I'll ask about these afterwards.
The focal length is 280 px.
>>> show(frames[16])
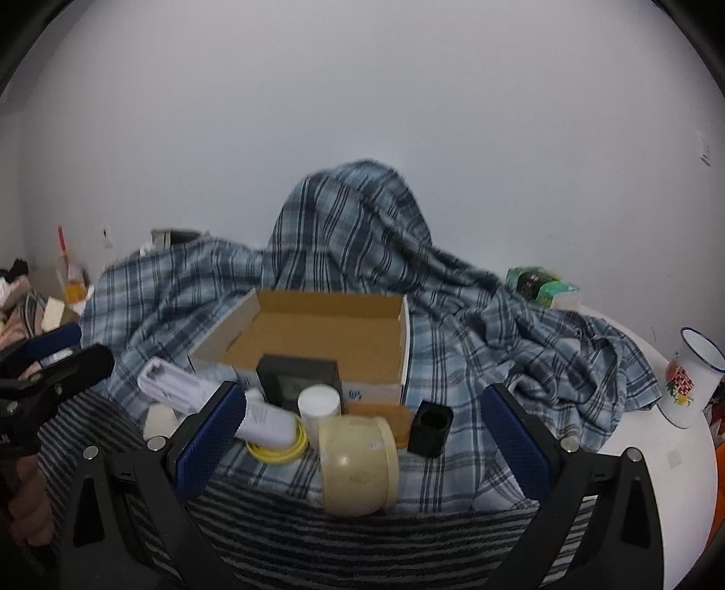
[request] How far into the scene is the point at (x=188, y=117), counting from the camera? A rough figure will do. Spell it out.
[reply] four hundred eighty-seven millimetres
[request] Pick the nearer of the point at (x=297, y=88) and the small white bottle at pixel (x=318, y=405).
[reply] the small white bottle at pixel (x=318, y=405)
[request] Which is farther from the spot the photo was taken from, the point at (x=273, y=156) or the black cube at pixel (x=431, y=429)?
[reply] the point at (x=273, y=156)
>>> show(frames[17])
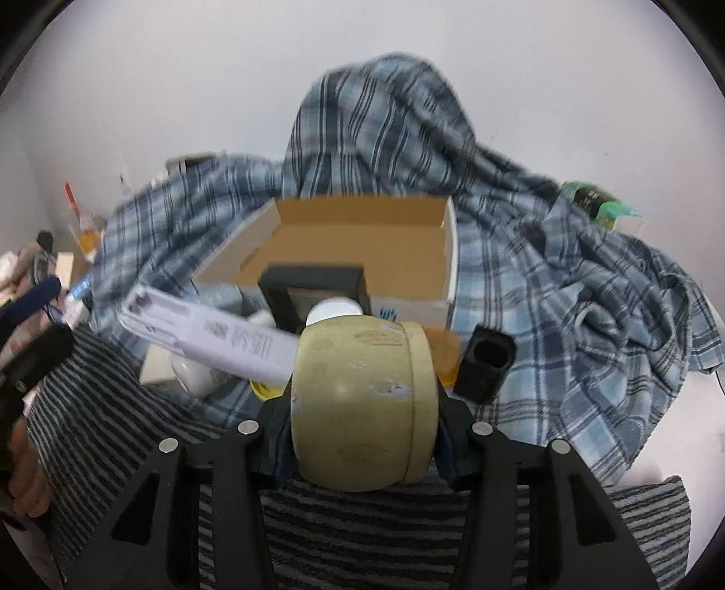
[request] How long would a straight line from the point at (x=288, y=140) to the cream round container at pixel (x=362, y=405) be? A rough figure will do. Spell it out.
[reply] five hundred seventy-one millimetres
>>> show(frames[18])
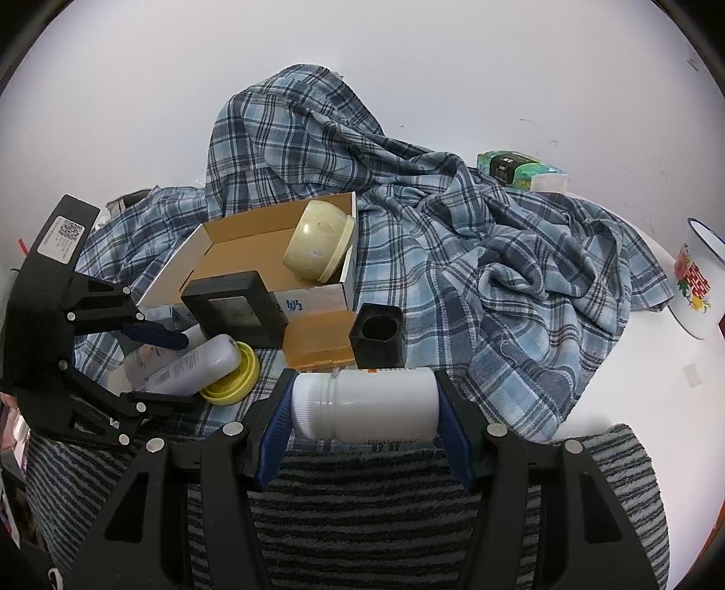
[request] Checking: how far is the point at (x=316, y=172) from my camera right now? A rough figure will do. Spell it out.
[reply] three hundred sixty-nine millimetres
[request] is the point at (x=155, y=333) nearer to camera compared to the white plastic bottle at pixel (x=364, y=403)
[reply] no
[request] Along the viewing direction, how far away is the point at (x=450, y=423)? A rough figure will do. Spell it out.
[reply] eighty-eight millimetres
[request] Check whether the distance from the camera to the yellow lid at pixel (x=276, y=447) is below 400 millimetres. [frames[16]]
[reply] yes
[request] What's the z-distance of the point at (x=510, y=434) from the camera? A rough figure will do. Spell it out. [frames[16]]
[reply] seventy-nine millimetres
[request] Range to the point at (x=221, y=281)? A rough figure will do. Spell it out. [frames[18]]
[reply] one hundred eighty-eight millimetres
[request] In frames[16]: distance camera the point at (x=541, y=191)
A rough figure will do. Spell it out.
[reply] four hundred sixty-three millimetres
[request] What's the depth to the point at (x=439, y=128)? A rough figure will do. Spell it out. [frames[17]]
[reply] two hundred eighty-nine millimetres
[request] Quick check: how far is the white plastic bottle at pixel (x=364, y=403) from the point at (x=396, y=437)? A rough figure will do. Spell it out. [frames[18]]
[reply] twenty millimetres
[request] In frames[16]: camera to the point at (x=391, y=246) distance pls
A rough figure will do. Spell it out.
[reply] four hundred forty-eight millimetres
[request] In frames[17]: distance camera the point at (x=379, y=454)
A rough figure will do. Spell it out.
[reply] seventy-six millimetres
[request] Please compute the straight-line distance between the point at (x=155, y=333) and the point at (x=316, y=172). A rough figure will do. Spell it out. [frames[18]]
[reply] three hundred five millimetres
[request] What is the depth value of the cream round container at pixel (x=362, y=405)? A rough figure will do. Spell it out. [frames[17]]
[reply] seventy-seven millimetres
